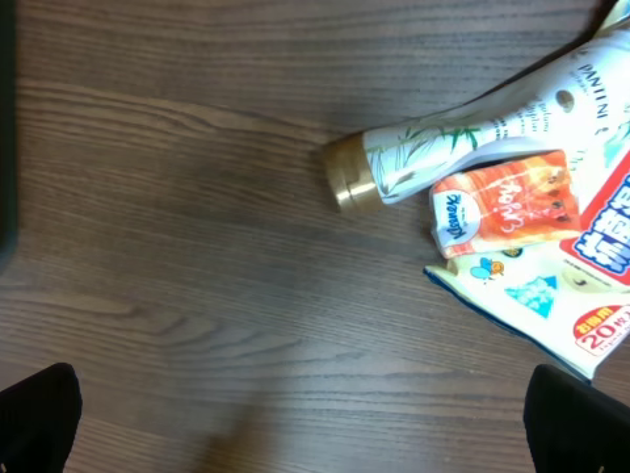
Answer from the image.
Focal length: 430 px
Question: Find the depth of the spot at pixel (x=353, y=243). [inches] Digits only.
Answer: 12

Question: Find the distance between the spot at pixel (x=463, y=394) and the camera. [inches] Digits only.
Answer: 13

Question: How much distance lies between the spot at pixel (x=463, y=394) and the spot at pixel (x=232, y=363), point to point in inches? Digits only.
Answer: 7

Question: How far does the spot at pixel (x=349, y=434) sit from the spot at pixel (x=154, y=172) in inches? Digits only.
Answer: 10

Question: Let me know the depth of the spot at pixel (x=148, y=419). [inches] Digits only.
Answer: 14

